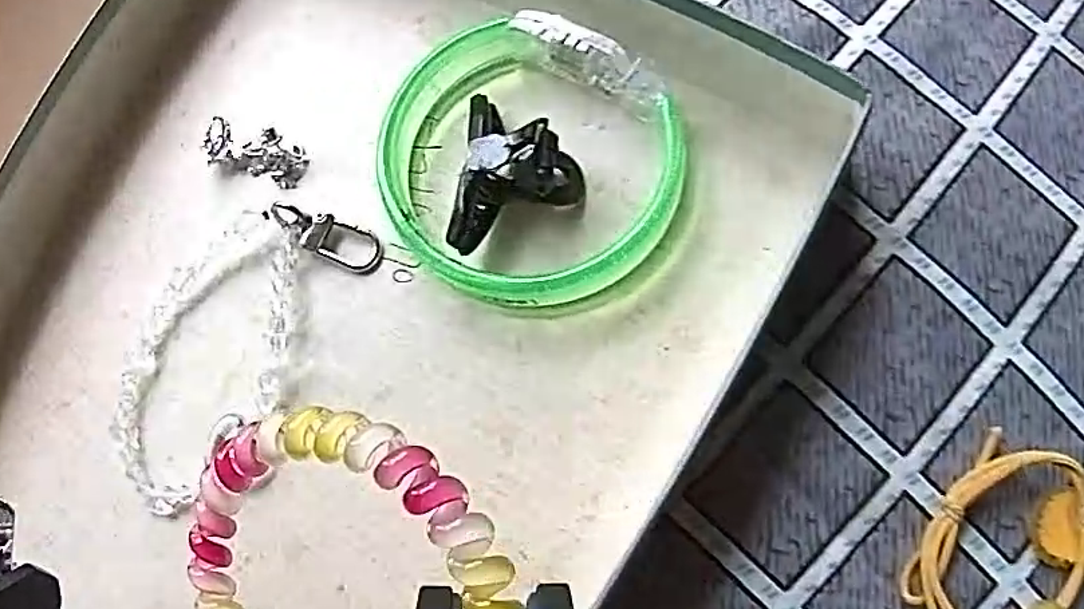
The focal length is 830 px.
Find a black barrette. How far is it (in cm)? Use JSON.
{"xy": [504, 166], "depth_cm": 18.7}
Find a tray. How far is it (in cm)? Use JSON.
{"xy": [280, 3], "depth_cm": 23.3}
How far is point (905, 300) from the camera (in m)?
0.181
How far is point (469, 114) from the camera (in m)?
0.209
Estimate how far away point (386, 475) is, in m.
0.130
